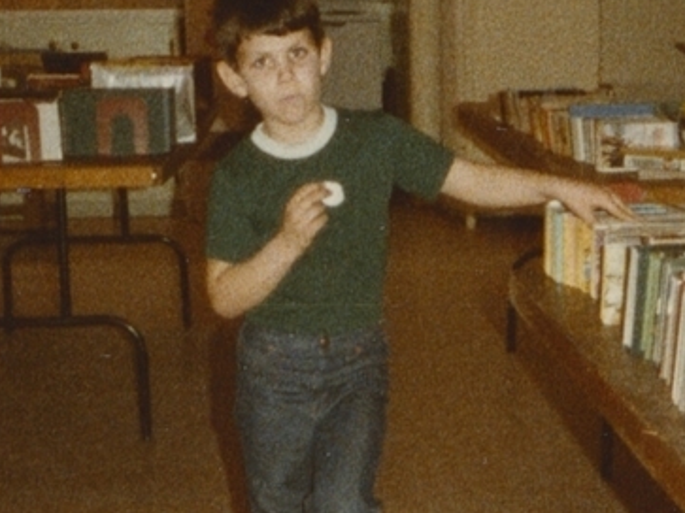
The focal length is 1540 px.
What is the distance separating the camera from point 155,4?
26.8 feet

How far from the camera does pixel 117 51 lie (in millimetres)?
7723

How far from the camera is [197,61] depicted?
5934 mm

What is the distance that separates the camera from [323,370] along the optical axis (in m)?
2.20

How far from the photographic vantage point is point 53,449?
3937 mm

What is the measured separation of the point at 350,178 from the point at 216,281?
25 centimetres

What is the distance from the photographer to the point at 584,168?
3.77 meters

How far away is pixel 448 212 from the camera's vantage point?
746 centimetres

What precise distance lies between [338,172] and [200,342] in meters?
2.86

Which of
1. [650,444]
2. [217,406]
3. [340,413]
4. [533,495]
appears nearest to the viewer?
[650,444]

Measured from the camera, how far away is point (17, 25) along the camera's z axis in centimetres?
766

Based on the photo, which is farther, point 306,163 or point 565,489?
point 565,489

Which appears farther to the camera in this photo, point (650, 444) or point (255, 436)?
point (255, 436)

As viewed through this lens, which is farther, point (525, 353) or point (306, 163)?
point (525, 353)

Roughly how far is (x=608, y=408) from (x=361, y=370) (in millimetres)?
370

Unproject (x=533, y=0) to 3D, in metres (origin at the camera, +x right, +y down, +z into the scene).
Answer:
(0.87, -1.18, 7.02)

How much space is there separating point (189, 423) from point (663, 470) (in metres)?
2.41

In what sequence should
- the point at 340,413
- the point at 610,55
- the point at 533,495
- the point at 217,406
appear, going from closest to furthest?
the point at 340,413 < the point at 533,495 < the point at 217,406 < the point at 610,55

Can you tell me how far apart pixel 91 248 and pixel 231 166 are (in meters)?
4.68

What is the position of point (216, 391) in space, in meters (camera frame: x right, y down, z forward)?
(-0.36, 0.38, 4.41)

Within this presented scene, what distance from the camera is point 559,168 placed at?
379 cm

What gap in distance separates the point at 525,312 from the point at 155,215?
5213 mm

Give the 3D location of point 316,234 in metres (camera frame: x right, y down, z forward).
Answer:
(-0.04, -0.03, 2.12)
